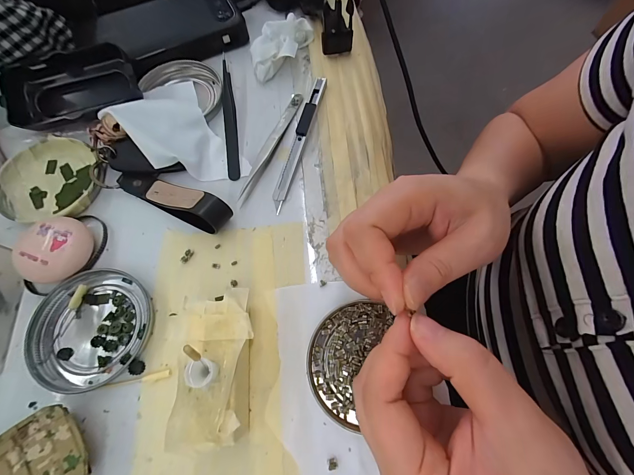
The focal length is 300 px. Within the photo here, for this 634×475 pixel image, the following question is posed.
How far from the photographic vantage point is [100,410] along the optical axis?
197 mm

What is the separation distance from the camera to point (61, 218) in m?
0.24

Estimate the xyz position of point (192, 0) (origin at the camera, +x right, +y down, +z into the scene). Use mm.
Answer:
(-127, -242, 307)

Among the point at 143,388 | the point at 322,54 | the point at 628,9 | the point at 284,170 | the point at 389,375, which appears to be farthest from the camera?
the point at 628,9

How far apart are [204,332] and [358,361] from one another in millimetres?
99

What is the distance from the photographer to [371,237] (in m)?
0.14

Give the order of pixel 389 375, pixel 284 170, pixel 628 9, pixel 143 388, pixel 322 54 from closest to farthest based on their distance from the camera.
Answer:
pixel 389 375, pixel 143 388, pixel 284 170, pixel 322 54, pixel 628 9

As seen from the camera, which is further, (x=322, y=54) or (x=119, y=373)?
(x=322, y=54)

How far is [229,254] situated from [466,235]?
0.17 meters

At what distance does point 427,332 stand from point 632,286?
129mm

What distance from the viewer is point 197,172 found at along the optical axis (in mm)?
253

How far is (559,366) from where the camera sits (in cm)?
19.2

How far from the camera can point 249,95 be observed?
29.1 centimetres

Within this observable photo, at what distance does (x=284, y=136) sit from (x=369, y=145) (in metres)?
0.08

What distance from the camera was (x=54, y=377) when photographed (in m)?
0.20

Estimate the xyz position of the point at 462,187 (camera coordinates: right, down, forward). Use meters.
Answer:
(0.078, -0.027, 0.157)

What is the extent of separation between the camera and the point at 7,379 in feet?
0.67

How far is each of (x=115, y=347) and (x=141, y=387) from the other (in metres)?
0.03

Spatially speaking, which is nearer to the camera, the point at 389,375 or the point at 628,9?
the point at 389,375

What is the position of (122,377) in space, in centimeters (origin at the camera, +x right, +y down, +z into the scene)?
(-12.8, 9.2, 20.0)

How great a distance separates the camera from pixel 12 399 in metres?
0.20

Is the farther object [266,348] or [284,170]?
[284,170]

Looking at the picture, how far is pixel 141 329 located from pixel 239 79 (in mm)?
242
